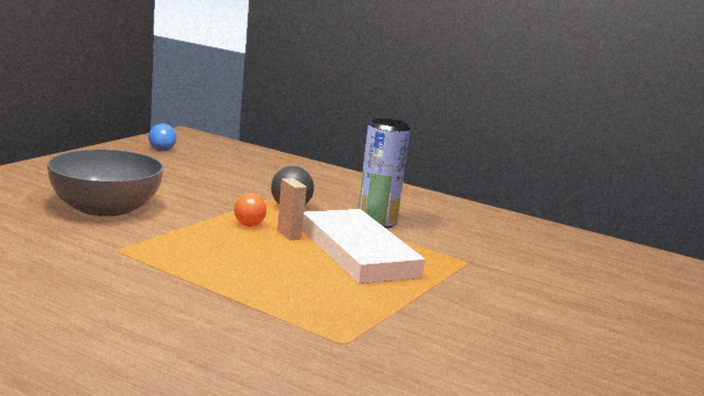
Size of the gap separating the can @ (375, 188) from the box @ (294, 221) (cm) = 10.1
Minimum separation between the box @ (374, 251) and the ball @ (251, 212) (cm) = 4.4
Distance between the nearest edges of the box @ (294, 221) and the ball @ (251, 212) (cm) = 1.7
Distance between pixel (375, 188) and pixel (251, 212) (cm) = 16.0
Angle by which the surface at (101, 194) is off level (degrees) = 78
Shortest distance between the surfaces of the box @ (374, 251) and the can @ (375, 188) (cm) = 0.8
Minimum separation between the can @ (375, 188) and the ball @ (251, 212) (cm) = 12.5
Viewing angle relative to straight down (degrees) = 72
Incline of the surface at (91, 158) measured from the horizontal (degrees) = 83
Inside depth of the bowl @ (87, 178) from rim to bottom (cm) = 4.6
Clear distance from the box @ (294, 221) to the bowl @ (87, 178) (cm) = 14.8
